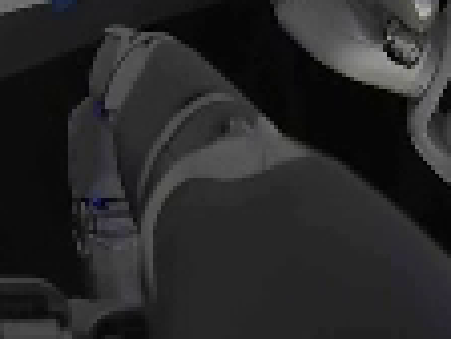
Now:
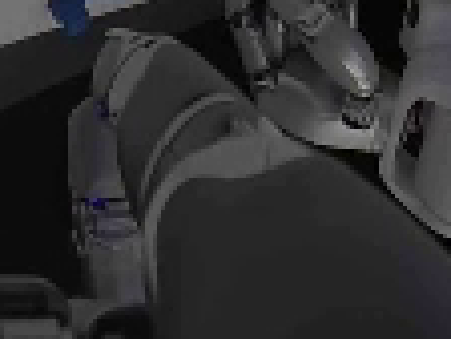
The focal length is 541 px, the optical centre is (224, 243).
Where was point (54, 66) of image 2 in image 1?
[43, 42]
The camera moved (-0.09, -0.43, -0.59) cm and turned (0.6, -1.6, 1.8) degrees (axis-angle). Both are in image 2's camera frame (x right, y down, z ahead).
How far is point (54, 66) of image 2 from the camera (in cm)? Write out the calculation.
Match in image 1: (43, 42)
Lens distortion: too large to triangulate
Depth ≈ 43.8 cm
